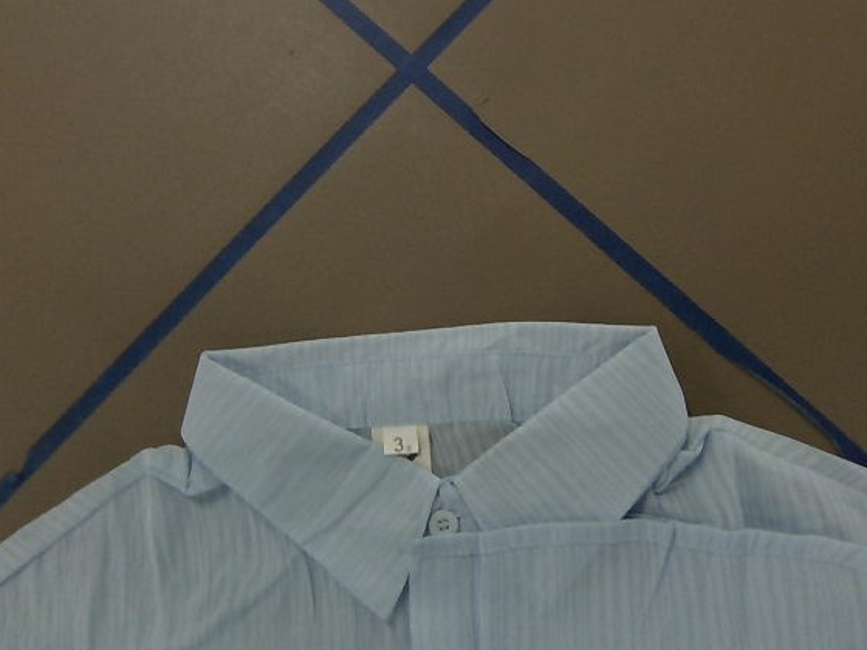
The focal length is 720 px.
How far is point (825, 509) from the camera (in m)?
0.280
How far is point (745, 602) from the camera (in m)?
0.280
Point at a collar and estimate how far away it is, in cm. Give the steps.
Location: (589, 390)
Opposite edges: (235, 491), (679, 447)
Size in the image = sqrt((679 - 235)**2 + (491 - 447)**2) = 446 px
Actual size ~ 18.8 cm
Depth = focal length * actual size / size in the image = 720 * 18.8 / 446 = 30.3 cm
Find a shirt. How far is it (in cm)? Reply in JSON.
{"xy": [565, 514], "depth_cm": 28.9}
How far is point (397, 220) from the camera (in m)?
0.330
